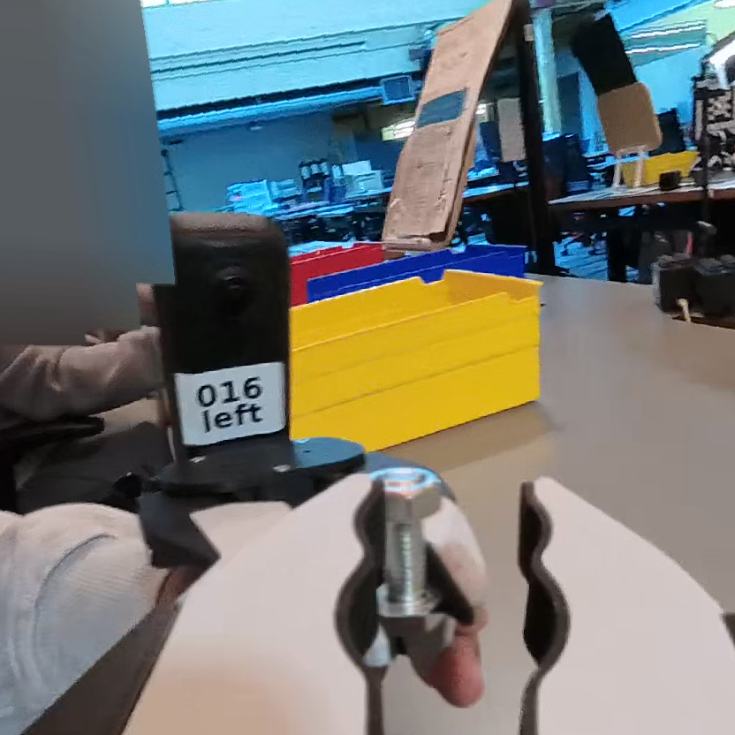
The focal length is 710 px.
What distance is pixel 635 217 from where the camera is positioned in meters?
2.96

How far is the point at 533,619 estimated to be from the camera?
9.8 centimetres

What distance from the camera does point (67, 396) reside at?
1.09 m

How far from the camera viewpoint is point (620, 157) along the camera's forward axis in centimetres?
309.2

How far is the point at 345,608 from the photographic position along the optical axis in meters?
0.09
